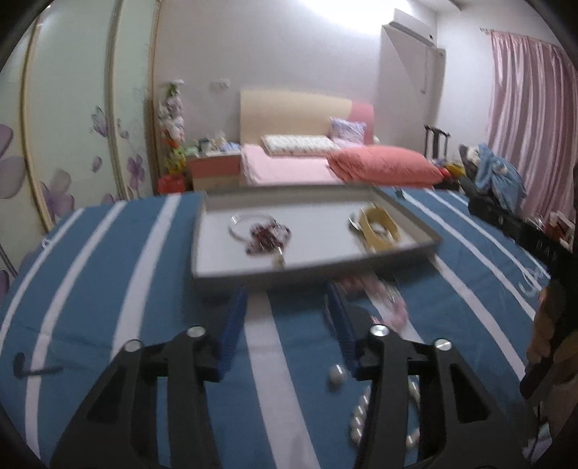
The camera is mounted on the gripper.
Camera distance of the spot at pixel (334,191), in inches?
16.0 inches
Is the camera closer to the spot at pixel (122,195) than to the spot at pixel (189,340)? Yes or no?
no
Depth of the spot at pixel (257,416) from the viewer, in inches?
4.6 inches
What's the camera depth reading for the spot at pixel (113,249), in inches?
9.8 inches
